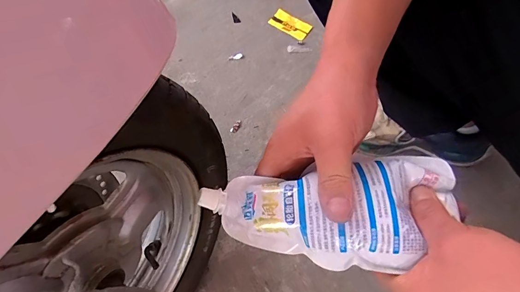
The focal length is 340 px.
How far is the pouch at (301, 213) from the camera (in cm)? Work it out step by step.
Edges: (197, 203), (457, 203)
Actual size ~ 18.9 cm
Apparent size = 457 - 197 = 260 px
Depth = focal length * actual size / apparent size = 340 * 18.9 / 260 = 24.7 cm
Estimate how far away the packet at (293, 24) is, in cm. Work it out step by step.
Edges: (273, 15), (307, 34)
Actual size ~ 8.8 cm
Apparent size = sqrt((307 - 273)**2 + (34 - 15)**2) = 39 px
Depth = focal length * actual size / apparent size = 340 * 8.8 / 39 = 76.7 cm
